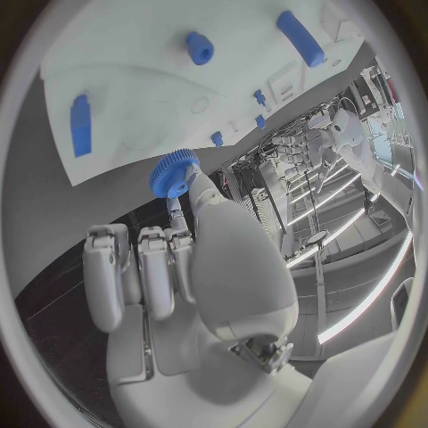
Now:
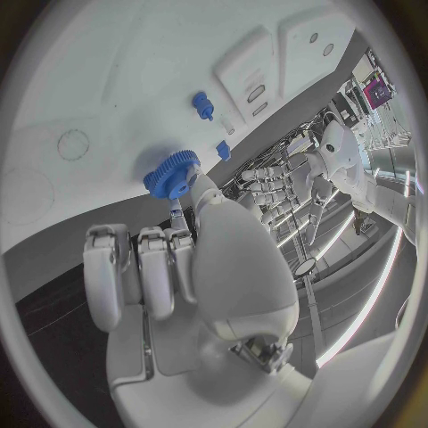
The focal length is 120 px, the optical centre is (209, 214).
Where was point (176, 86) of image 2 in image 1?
[251, 86]
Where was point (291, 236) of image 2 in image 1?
[306, 214]
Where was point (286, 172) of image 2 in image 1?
[304, 142]
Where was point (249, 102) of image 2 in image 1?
[282, 94]
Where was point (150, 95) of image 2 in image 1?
[240, 89]
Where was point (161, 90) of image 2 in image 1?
[245, 88]
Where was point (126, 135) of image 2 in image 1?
[221, 106]
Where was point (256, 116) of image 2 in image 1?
[284, 100]
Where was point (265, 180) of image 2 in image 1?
[288, 146]
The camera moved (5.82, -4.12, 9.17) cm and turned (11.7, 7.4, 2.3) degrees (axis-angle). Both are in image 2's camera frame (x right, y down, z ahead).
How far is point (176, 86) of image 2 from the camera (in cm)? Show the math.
In image 1: (251, 86)
Lens distortion: too large to triangulate
Estimated depth ≈ 6.5 cm
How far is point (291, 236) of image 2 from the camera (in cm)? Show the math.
In image 1: (306, 214)
Lens distortion: too large to triangulate
Estimated depth ≈ 384.8 cm
